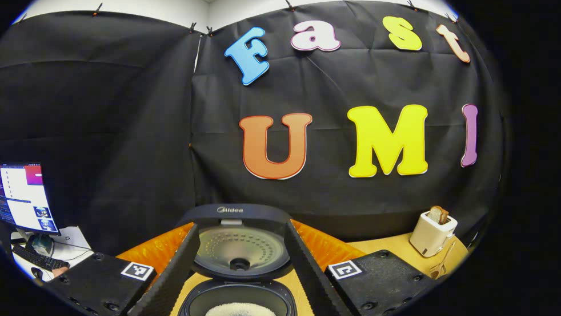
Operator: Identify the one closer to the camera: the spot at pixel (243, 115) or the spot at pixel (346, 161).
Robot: the spot at pixel (346, 161)
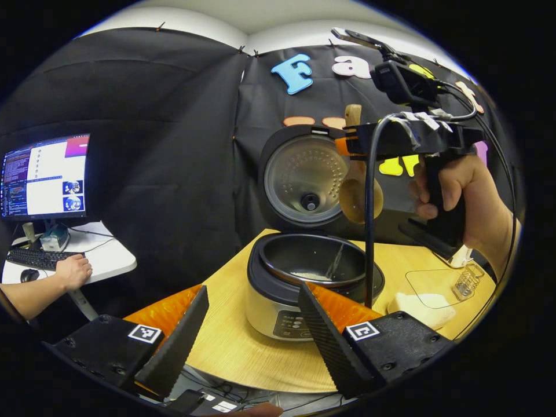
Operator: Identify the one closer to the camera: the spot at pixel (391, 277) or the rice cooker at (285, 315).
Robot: the rice cooker at (285, 315)
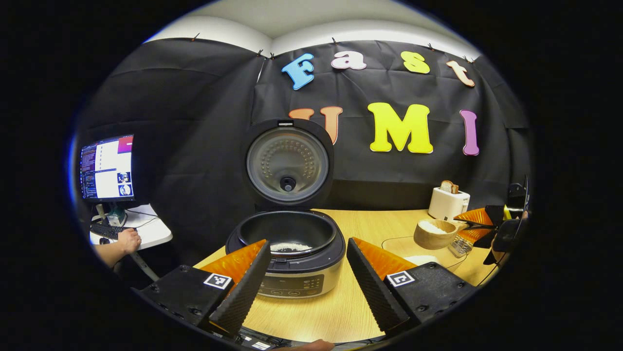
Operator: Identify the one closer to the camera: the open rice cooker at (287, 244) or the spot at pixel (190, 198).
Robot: the open rice cooker at (287, 244)
